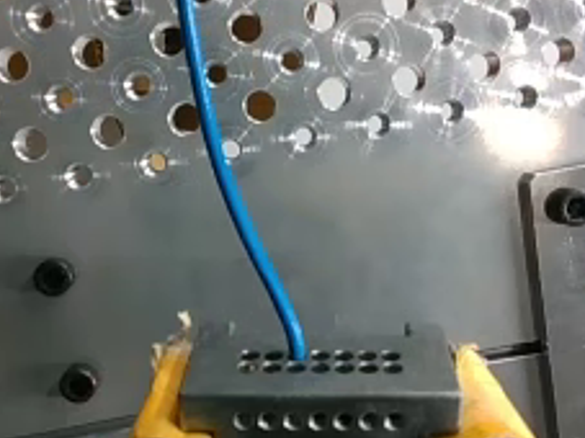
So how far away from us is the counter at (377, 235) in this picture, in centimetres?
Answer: 21.3 centimetres.
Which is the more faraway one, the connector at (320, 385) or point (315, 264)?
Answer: Point (315, 264).
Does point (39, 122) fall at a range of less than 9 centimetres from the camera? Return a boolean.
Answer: False
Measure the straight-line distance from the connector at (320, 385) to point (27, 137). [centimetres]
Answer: 12.8 centimetres.
